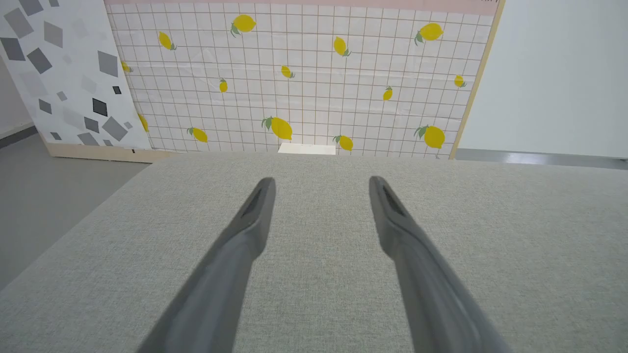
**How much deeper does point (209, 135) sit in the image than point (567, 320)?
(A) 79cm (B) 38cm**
A

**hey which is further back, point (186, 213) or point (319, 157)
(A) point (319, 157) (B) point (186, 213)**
A

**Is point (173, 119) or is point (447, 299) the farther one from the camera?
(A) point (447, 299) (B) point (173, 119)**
B

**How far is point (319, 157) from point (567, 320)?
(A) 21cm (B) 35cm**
B

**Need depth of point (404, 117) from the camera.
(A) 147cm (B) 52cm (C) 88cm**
C

